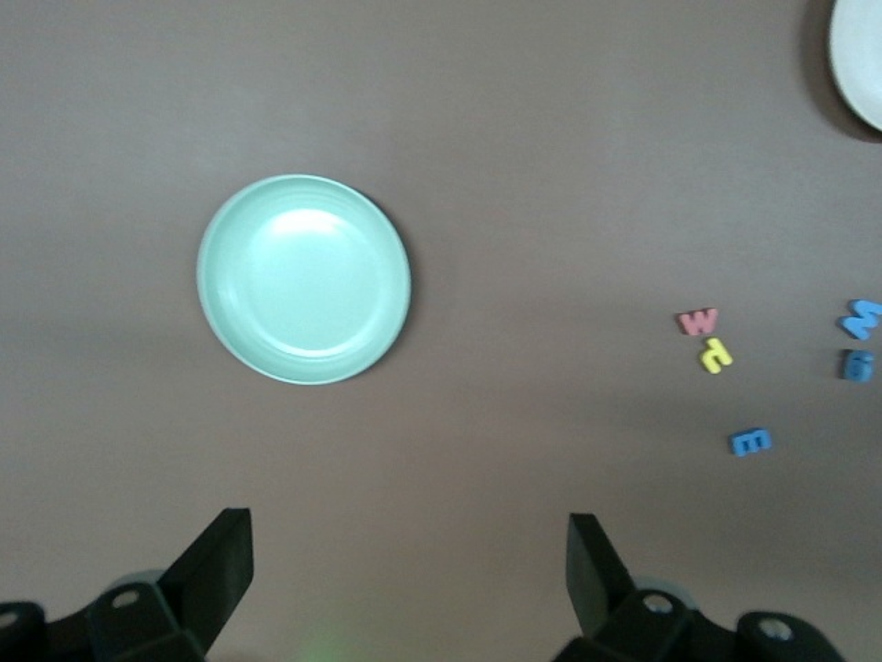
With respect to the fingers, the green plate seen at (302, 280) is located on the left.
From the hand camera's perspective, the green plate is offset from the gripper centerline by 0.085 m up.
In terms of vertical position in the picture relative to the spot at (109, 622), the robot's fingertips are further up.
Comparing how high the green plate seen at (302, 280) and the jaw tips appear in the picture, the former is higher.
